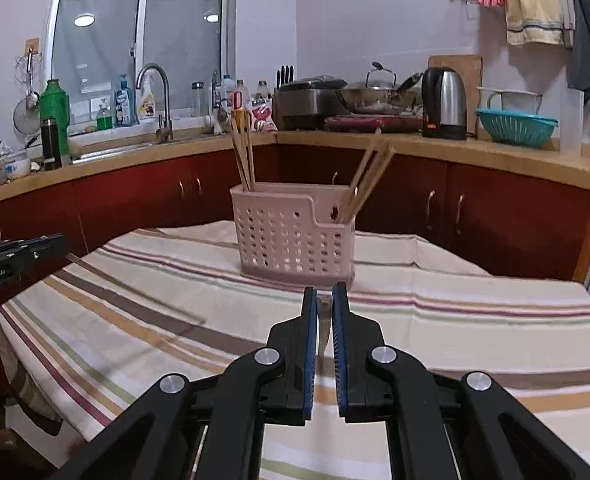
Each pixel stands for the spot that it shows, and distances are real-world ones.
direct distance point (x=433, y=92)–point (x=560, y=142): 466 millimeters
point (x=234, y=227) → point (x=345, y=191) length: 398 millimeters
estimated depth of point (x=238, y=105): 1424 millimeters
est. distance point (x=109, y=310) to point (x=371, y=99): 1038 millimeters
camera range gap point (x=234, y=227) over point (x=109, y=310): 355 millimeters
